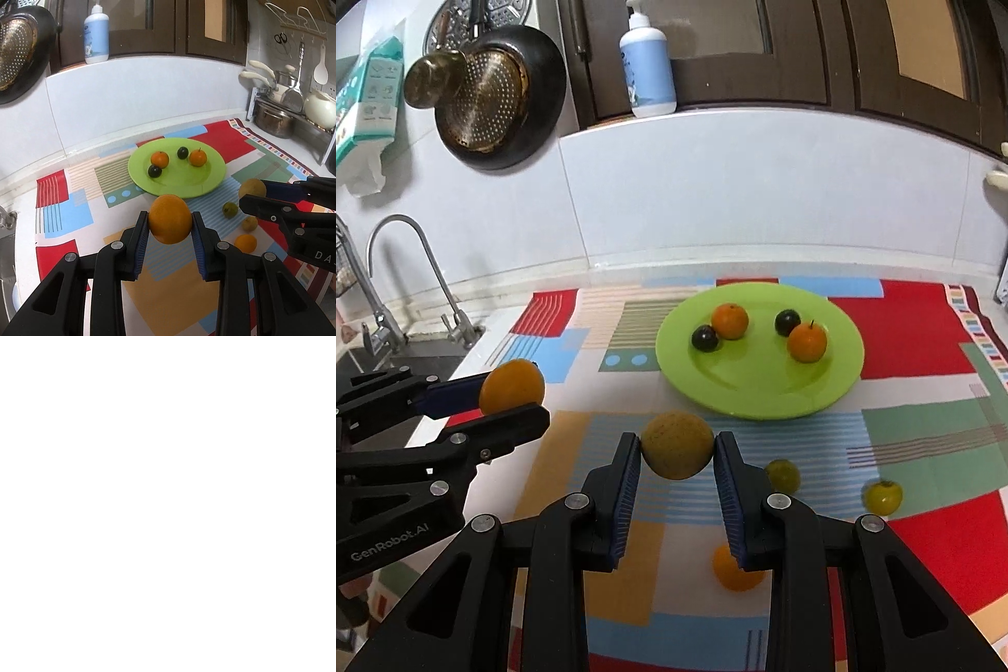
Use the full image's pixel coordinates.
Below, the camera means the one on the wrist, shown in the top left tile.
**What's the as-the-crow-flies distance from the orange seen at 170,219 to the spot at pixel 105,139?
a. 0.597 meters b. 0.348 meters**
b

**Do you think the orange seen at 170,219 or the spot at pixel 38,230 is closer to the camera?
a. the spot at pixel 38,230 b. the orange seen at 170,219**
b

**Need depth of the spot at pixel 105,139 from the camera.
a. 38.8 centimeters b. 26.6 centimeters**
a

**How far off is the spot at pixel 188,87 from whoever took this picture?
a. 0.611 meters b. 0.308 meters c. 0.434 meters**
c

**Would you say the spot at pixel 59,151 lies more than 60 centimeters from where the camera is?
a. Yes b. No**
b

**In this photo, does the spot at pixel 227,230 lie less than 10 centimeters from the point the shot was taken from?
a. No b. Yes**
a

